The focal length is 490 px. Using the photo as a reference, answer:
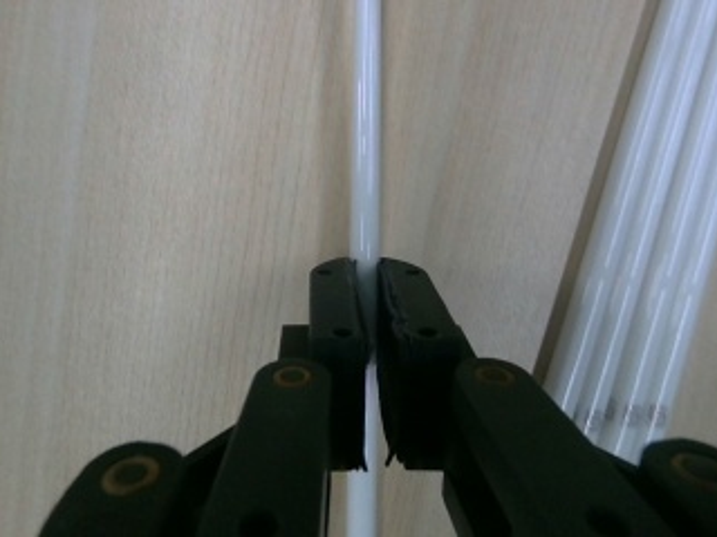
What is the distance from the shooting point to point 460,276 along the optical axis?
0.12 m

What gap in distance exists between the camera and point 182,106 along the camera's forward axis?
10.7 cm

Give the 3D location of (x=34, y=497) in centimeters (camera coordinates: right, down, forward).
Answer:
(-8.0, 5.7, 11.5)

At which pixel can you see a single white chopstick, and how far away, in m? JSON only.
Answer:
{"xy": [366, 135], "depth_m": 0.112}

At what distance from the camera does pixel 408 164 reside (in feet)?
0.37

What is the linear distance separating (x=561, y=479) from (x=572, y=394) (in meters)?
0.07

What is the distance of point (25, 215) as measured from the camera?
106 millimetres

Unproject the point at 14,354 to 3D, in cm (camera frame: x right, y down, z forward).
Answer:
(-8.2, 2.1, 11.0)

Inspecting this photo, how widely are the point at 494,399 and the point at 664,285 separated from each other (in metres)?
0.08

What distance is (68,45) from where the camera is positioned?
10.2cm

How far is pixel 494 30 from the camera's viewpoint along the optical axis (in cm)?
11.2

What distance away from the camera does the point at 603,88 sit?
0.381 ft

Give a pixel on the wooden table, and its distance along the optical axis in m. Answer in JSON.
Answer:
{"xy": [77, 224], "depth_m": 0.107}

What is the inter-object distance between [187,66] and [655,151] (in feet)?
0.36

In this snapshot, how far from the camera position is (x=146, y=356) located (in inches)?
4.45

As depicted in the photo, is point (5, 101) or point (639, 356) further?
point (639, 356)

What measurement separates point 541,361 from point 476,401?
6.6 cm
